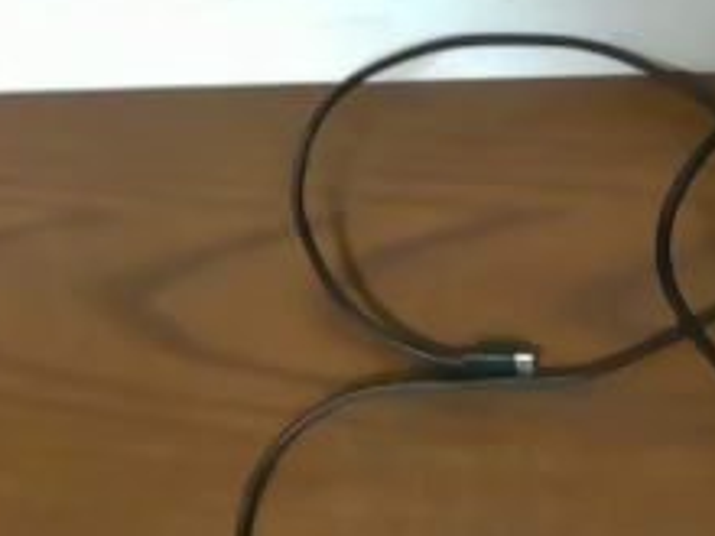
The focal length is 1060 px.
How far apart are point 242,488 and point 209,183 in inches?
5.49

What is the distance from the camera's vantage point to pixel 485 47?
443 millimetres

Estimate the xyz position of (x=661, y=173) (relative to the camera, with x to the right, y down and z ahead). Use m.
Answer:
(0.125, -0.039, 0.420)

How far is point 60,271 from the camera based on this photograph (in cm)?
48.7

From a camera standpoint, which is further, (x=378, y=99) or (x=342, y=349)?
(x=378, y=99)

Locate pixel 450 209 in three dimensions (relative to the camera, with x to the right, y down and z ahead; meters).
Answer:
(0.040, -0.024, 0.442)

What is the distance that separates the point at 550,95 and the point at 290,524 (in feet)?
0.68

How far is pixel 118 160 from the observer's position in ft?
1.65

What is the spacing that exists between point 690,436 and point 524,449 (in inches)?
2.45

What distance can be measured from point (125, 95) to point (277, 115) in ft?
0.26

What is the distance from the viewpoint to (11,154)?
522mm

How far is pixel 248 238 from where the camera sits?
1.528 ft

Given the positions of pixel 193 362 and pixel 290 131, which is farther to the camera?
pixel 290 131

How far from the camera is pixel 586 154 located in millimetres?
433

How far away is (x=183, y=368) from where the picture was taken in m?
0.45

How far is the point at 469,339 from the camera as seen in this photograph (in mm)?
416

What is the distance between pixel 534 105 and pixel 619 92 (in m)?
0.04

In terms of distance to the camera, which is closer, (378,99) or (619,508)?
(619,508)

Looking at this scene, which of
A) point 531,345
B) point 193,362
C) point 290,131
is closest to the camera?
point 531,345

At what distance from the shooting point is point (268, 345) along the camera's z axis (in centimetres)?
44.2

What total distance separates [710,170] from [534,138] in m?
0.07

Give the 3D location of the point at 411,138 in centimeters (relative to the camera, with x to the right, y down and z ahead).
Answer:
(2.5, -5.6, 46.2)

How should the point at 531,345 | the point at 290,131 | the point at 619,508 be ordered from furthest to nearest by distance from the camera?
the point at 290,131, the point at 531,345, the point at 619,508
